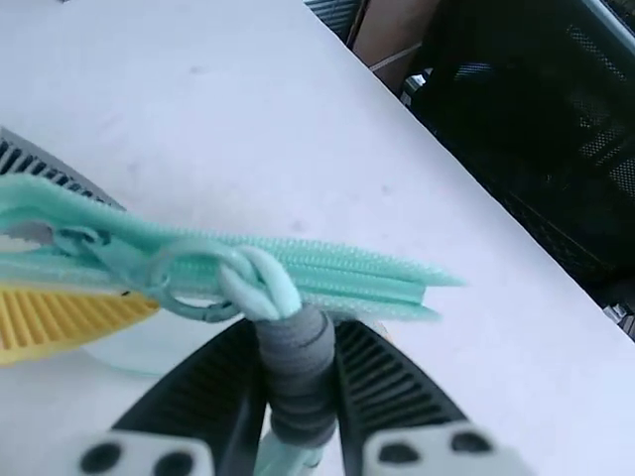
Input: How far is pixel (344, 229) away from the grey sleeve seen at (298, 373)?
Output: About 30.4cm, straight-line.
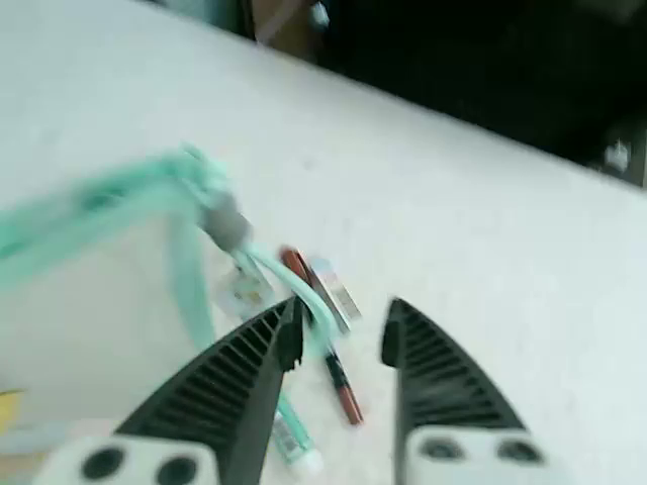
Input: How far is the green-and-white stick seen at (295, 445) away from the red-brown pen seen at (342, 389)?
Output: About 4.7cm, straight-line.
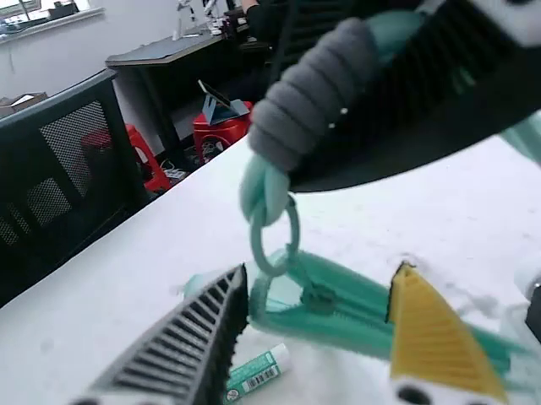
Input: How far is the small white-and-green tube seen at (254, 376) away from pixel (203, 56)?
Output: About 201.7cm, straight-line.
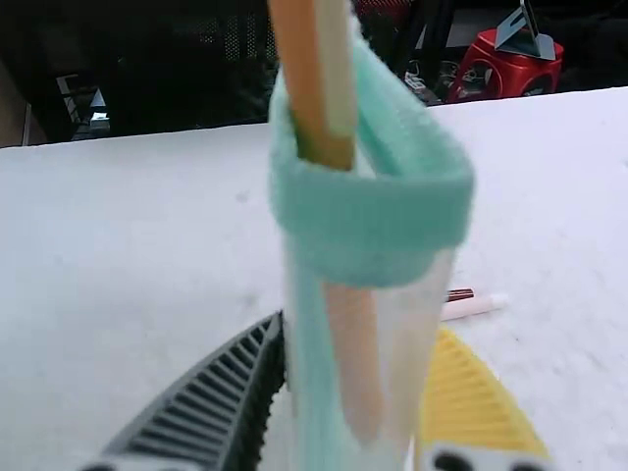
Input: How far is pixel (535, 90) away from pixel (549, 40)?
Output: About 15.7cm, straight-line.
